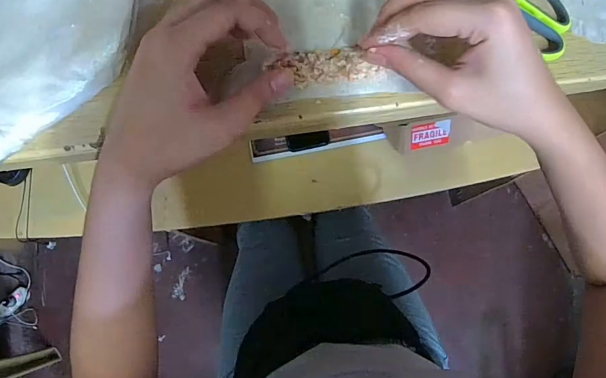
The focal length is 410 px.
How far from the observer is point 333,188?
0.74m

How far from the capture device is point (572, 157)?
0.23m

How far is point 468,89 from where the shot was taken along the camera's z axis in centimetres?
21.4

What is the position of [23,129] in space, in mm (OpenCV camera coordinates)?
(-203, -35, 247)

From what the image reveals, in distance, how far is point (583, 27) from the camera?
0.930 ft

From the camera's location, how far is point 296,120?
0.894 feet

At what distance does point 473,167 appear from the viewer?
2.541 ft

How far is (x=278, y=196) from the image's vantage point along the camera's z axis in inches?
28.82

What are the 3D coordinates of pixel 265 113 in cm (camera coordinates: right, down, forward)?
(-2.5, -5.0, 27.1)

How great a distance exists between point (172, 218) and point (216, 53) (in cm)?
51.9

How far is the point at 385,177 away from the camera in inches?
29.49

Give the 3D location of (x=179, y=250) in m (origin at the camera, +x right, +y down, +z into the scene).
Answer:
(-0.373, 0.197, 1.217)

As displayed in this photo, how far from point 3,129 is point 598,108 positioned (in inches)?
27.95

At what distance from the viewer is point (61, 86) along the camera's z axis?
24.7 cm
